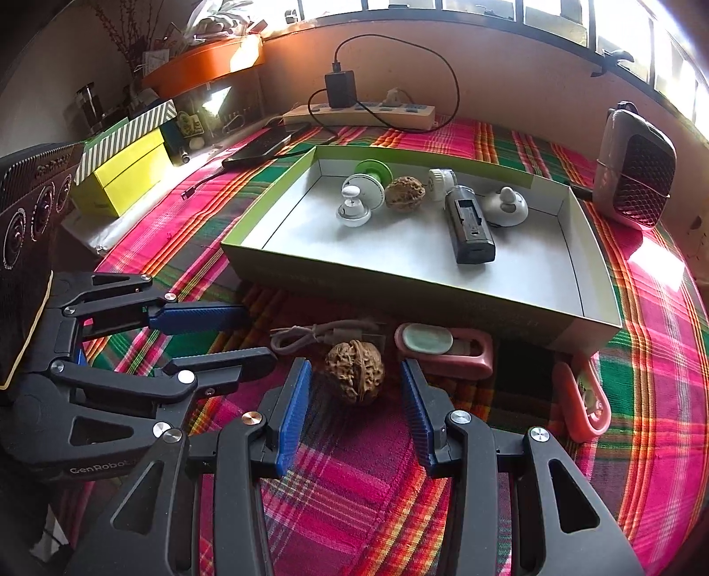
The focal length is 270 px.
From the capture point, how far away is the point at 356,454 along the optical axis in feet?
0.36

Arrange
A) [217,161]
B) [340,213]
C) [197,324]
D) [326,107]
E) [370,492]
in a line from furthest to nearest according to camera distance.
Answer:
1. [326,107]
2. [217,161]
3. [340,213]
4. [197,324]
5. [370,492]

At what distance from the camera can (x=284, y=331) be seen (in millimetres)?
141

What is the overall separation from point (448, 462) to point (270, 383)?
100 millimetres

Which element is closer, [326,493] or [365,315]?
[326,493]

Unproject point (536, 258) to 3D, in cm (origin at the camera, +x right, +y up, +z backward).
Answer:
(13.6, 2.9, -16.7)

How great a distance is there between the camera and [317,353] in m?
0.14

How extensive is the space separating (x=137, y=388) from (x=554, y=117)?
1.983 ft

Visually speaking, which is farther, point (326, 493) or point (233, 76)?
point (233, 76)

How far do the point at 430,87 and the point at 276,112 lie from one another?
359 millimetres

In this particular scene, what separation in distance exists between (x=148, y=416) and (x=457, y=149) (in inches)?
14.77

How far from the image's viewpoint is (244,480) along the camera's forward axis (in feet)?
0.17

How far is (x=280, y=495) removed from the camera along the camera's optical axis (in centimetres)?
9.9

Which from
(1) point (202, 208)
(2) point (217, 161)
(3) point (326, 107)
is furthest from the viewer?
(3) point (326, 107)

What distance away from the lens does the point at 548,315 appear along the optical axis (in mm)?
106

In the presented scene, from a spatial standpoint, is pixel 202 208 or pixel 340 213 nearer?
pixel 340 213

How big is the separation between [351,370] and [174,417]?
2.96 inches

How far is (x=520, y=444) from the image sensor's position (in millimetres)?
66

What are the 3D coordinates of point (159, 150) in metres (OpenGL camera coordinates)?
(-0.343, 0.261, -0.342)

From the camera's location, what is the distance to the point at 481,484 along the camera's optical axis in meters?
0.05

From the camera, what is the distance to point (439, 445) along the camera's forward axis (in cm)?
6.9

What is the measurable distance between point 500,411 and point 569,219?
0.17 m

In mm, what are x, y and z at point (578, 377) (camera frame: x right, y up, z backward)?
(117, -42, -100)
